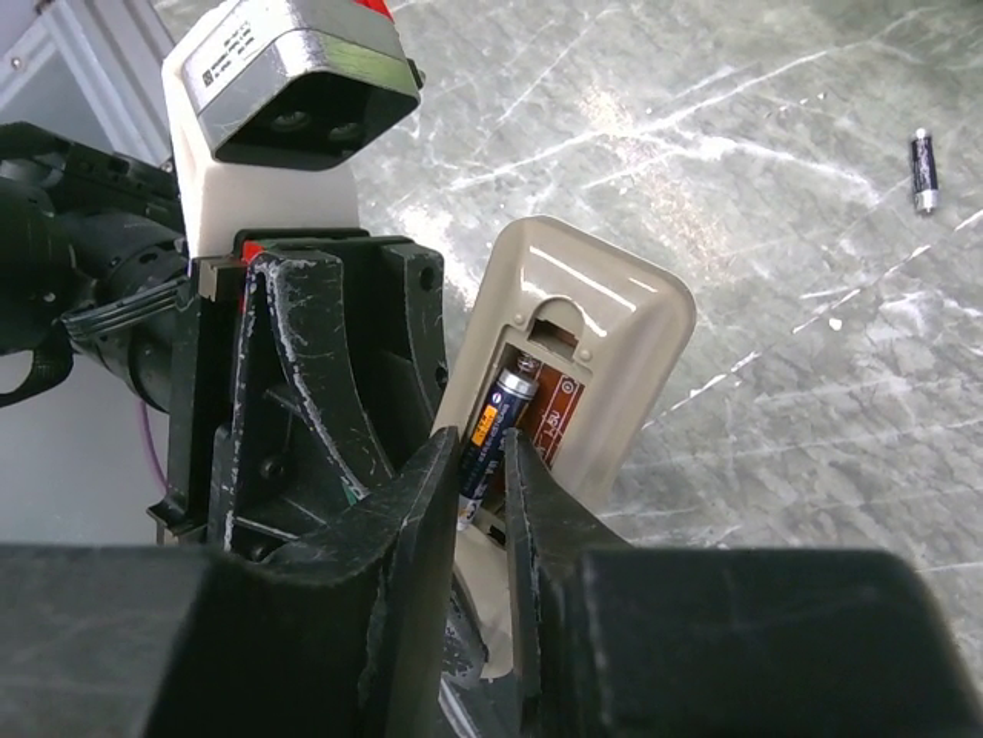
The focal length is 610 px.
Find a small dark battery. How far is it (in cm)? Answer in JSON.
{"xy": [923, 160], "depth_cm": 31.7}
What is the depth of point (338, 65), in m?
0.129
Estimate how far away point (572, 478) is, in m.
0.137
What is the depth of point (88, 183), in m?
0.244
